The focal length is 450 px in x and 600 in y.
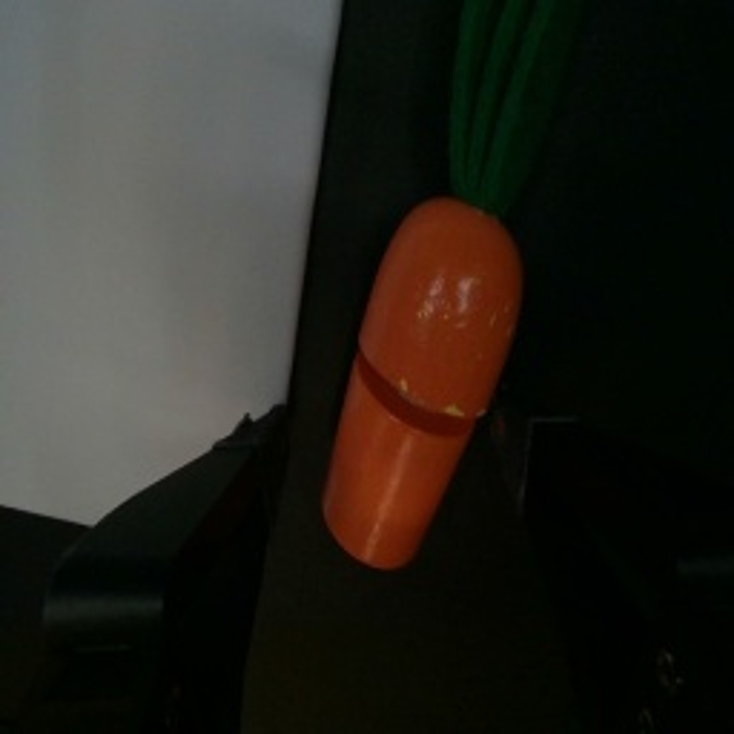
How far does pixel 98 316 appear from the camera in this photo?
13.7 centimetres

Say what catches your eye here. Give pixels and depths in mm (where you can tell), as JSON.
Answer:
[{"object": "carrot", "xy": [425, 374], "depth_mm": 120}, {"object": "black table", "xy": [617, 259]}, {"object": "white board", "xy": [161, 219], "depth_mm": 127}]

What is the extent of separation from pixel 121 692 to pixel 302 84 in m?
0.105

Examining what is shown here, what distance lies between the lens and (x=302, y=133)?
0.389 feet

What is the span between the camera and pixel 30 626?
0.179 metres

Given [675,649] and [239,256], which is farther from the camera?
[239,256]

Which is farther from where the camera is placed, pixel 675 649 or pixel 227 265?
pixel 227 265

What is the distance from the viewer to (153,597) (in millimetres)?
70

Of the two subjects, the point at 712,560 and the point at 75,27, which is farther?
the point at 75,27

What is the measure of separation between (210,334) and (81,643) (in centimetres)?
7.8

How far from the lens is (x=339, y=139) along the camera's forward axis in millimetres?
127

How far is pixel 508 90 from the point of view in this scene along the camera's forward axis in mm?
114

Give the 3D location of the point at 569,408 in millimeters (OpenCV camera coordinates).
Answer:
(68, 11, 152)

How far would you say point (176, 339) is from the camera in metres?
0.138

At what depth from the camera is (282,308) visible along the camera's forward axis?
0.135m

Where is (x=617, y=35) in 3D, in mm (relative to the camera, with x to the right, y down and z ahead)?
(67, -67, 121)

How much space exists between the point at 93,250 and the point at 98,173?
17 millimetres

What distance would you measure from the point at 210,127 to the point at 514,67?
0.261ft
